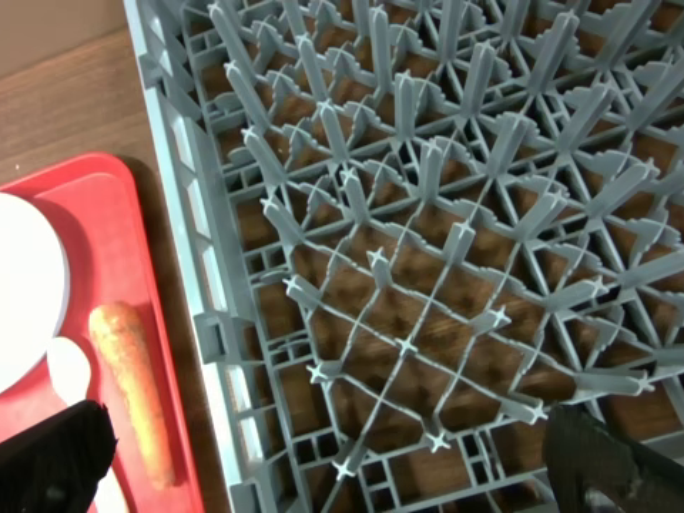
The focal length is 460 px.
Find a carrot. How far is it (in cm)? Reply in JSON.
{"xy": [116, 322], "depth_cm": 34.7}
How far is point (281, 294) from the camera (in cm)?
36.0
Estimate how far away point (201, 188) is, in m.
0.321
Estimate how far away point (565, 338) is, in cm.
31.0
